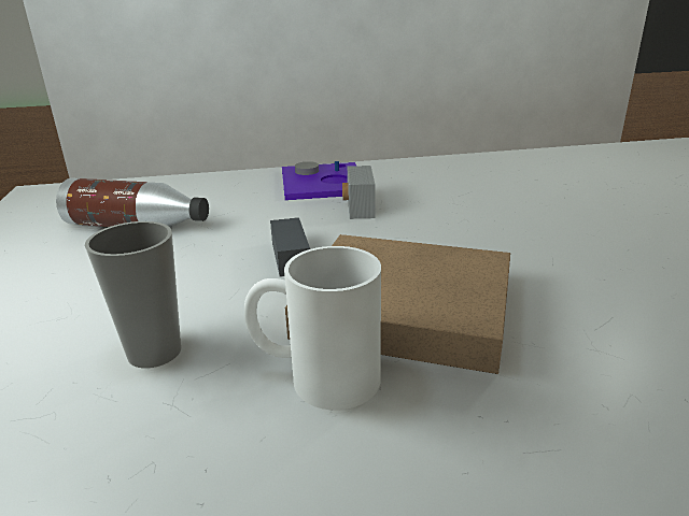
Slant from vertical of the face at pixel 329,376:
0 degrees
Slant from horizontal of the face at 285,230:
0 degrees
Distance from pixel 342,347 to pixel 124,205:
17.0 inches
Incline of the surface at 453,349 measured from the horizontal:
90 degrees
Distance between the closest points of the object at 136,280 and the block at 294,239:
5.5 inches
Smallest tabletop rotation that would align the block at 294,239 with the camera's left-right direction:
78 degrees
